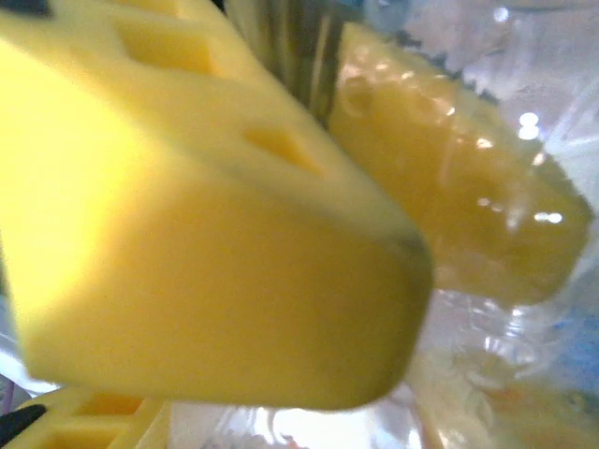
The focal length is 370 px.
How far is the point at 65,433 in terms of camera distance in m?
0.06

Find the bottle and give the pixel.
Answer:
(524, 355)

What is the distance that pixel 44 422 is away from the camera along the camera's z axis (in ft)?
0.19
